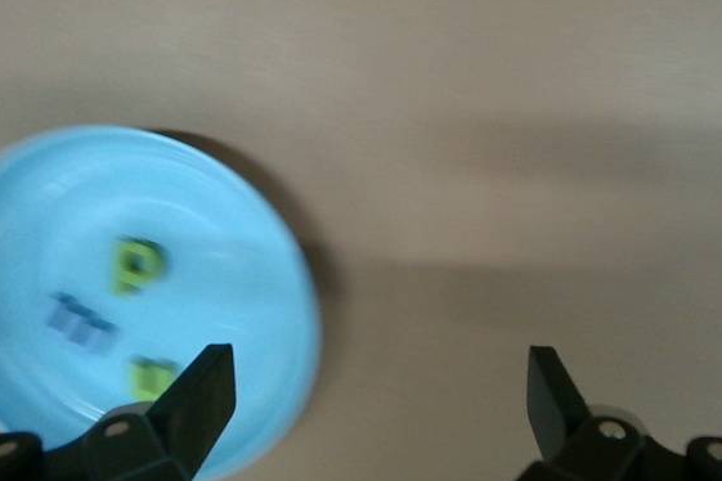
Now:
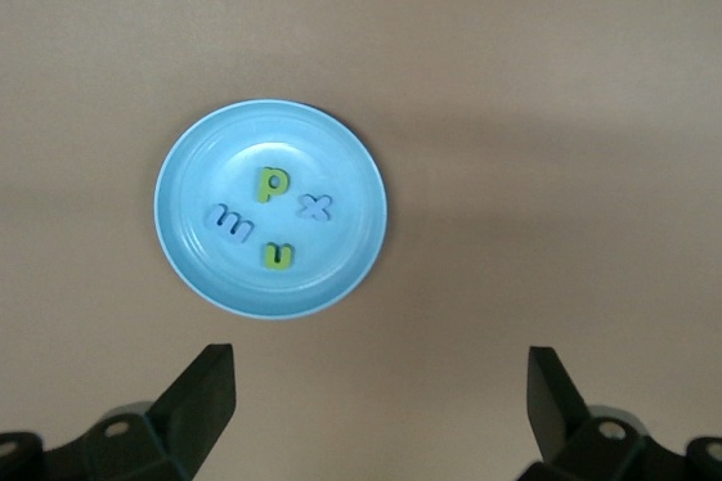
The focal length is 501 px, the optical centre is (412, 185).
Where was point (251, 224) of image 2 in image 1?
[109, 327]
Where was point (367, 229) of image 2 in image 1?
[289, 339]
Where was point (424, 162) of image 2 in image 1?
[385, 223]
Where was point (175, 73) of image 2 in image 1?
out of view
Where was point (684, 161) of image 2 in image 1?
out of view
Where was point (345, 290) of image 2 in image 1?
[254, 441]
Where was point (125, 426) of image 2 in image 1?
on the gripper
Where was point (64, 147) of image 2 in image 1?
out of view
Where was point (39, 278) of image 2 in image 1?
out of view
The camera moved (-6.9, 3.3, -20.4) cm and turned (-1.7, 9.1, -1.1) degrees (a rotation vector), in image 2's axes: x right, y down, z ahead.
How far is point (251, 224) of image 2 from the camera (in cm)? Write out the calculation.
Same point in image 1: (109, 327)
Lens distortion: small
With the camera's turn undone = (109, 327) rotated by (1.7, -9.1, 1.1) degrees = (-12, 320)
Parallax in x = -12 - 251 = -263 px
Pixels from centre = -12 - 412 = -424 px
Depth = (focal length × move right - pixels from centre × move ahead) / parallax = (501 × (-6.9) - (-424) × (-20.4)) / (-263) = (-3456.9 - 8649.6) / (-263) = -12106.5 / (-263) = 46.0 cm
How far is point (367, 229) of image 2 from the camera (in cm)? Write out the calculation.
Same point in image 1: (289, 339)
Lens distortion: small
With the camera's turn undone = (289, 339) rotated by (1.7, -9.1, 1.1) degrees = (199, 327)
Parallax in x = 199 - 367 = -168 px
Pixels from centre = 199 - 412 = -213 px
Depth = (focal length × move right - pixels from centre × move ahead) / parallax = (501 × (-6.9) - (-213) × (-20.4)) / (-168) = (-3456.9 - 4345.2) / (-168) = -7802.1 / (-168) = 46.4 cm
